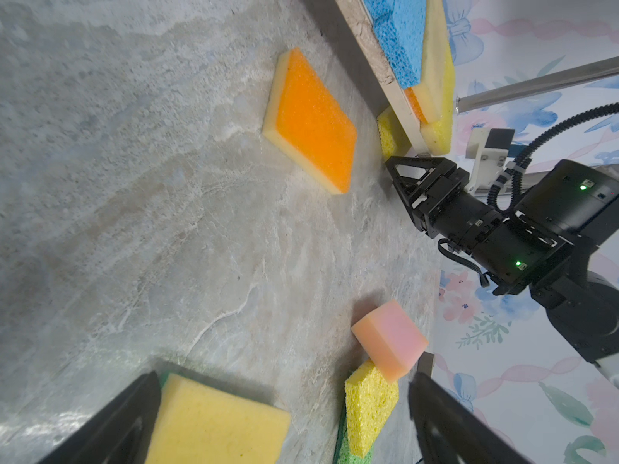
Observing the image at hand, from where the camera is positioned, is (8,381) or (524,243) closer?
(8,381)

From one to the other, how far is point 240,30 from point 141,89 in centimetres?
9.3

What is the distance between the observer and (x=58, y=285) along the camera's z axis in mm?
105

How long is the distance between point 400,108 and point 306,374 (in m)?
0.271

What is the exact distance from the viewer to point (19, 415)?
9.4cm

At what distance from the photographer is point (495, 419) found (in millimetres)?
668

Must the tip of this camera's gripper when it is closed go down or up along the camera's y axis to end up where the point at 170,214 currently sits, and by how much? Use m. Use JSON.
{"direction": "up", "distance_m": 0.063}

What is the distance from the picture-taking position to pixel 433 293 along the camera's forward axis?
0.718m

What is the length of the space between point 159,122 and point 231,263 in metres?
0.095

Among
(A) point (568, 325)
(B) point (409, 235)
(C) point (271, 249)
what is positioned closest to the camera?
(C) point (271, 249)

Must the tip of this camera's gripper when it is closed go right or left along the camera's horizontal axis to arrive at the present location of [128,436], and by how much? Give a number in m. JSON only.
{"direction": "left", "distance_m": 0.042}

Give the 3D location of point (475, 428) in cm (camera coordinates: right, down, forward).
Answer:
(4.2, 4.7, 7.0)

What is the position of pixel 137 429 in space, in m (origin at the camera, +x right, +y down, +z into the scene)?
(-0.053, 0.057, 0.073)

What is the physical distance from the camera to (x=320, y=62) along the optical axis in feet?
0.890

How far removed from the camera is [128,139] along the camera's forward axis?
128 mm

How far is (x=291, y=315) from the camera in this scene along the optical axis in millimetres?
239

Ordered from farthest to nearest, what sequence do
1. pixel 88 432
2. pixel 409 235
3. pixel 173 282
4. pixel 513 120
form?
1. pixel 513 120
2. pixel 409 235
3. pixel 173 282
4. pixel 88 432

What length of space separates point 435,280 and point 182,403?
2.346 feet

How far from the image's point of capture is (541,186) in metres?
0.297

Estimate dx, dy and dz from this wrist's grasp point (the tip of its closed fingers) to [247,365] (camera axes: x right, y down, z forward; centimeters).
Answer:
(-3.9, 4.4, 10.4)

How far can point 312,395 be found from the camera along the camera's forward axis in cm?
26.8

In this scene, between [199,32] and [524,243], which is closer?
[199,32]

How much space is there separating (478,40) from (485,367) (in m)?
0.699

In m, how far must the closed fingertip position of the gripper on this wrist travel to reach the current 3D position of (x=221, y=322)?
0.099

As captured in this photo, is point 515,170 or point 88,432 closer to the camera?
point 88,432

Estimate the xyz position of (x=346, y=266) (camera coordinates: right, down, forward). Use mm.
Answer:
(42, 40, 323)

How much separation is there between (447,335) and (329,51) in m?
0.774
